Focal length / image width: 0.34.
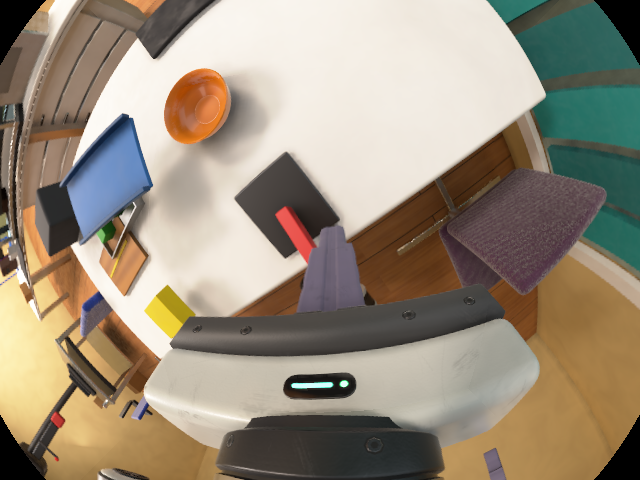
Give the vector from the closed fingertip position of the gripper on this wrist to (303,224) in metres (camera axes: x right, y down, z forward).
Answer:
(-0.040, -0.024, 0.146)

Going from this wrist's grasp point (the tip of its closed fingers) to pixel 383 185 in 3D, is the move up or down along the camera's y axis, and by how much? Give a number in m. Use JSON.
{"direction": "up", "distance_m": 0.085}

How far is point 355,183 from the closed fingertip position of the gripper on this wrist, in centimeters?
15.7

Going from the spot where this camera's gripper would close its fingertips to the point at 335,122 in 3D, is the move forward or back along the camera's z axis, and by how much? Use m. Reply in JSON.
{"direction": "forward", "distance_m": 0.091}

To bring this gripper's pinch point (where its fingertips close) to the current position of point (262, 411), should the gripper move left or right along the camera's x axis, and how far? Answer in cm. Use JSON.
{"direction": "left", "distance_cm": 2.8}

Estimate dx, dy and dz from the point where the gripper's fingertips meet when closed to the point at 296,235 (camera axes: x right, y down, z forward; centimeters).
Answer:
(-4.8, -0.5, 11.2)

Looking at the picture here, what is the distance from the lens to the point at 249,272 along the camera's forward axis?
403 millimetres

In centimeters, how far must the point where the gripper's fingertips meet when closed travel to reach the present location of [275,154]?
19.4

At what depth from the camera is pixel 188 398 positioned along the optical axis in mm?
44

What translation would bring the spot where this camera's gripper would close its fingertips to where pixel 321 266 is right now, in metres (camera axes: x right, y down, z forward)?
(-0.012, 0.018, -0.075)

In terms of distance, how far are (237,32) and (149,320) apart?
762mm

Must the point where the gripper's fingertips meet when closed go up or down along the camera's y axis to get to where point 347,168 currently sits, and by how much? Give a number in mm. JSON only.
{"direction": "up", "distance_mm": 109}

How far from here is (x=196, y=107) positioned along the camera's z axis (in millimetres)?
287

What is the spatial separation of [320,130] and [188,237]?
12.55 inches

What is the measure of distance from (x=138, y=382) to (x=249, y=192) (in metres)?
3.931

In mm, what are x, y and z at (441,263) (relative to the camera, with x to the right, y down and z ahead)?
(743, 144, 1199)

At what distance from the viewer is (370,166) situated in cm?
32.1

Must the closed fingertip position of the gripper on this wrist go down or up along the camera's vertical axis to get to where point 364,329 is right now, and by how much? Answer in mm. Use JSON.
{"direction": "down", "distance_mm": 30}

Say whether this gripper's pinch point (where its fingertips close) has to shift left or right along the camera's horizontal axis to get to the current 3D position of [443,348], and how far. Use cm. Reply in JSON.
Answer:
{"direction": "right", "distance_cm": 2.1}

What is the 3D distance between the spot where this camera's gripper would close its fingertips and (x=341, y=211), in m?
0.151
